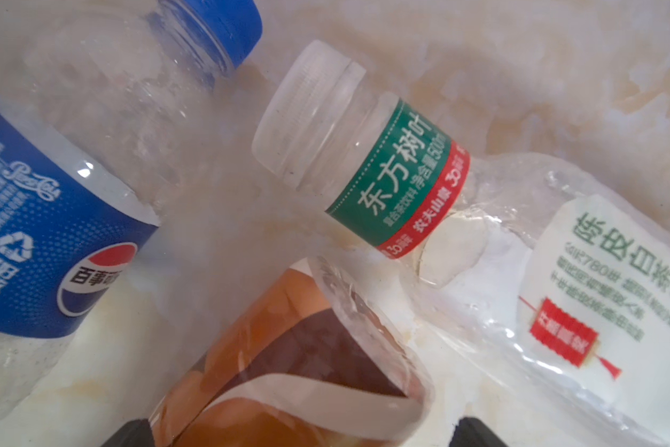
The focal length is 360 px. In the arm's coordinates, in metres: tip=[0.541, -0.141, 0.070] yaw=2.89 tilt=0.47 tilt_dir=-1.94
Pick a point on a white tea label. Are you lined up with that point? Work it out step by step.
White tea label: pixel (614, 332)
Where the gripper would land: (297, 445)
Gap right in the picture ≈ 0.085 m
Gap up in the picture ≈ 0.027 m
Picture right, in the arm's axes = (cos(yaw), sin(yaw)) = (cos(2.89), sin(2.89)) = (-0.969, 0.249)
Picture up, in the arm's axes = (-sin(yaw), cos(yaw)) = (-0.249, -0.969)
Move = gap right × picture right + gap up × picture up = 0.085 × (-0.969, 0.249) + 0.027 × (-0.249, -0.969) = (-0.089, -0.005) m
New position = tip + move = (0.541, -0.141) + (-0.089, -0.005) = (0.452, -0.146) m
Distance to move = √((-0.089)² + (-0.005)²) = 0.089 m
Lined up (within 0.02 m)? 0.089 ≥ 0.02, so no
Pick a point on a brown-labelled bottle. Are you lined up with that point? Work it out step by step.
Brown-labelled bottle: pixel (281, 406)
Where the gripper would land: (297, 445)
Gap right in the picture ≈ -0.004 m
Gap up in the picture ≈ 0.012 m
Picture right, in the arm's axes = (cos(yaw), sin(yaw)) = (cos(2.89), sin(2.89)) = (-0.969, 0.249)
Picture up, in the arm's axes = (-sin(yaw), cos(yaw)) = (-0.249, -0.969)
Move = gap right × picture right + gap up × picture up = -0.004 × (-0.969, 0.249) + 0.012 × (-0.249, -0.969) = (0.001, -0.013) m
New position = tip + move = (0.541, -0.141) + (0.001, -0.013) = (0.542, -0.154) m
Distance to move = √(0.001² + (-0.013)²) = 0.013 m
Lined up (within 0.02 m)? 0.013 < 0.02, so yes
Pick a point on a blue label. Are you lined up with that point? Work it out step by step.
Blue label: pixel (4, 244)
Where the gripper would land: (297, 445)
Gap right in the picture ≈ -0.071 m
Gap up in the picture ≈ 0.050 m
Picture right, in the arm's axes = (cos(yaw), sin(yaw)) = (cos(2.89), sin(2.89)) = (-0.969, 0.249)
Picture up, in the arm's axes = (-sin(yaw), cos(yaw)) = (-0.249, -0.969)
Move = gap right × picture right + gap up × picture up = -0.071 × (-0.969, 0.249) + 0.050 × (-0.249, -0.969) = (0.056, -0.066) m
New position = tip + move = (0.541, -0.141) + (0.056, -0.066) = (0.597, -0.207) m
Distance to move = √(0.056² + (-0.066)²) = 0.087 m
Lined up (within 0.02 m)? 0.087 ≥ 0.02, so no
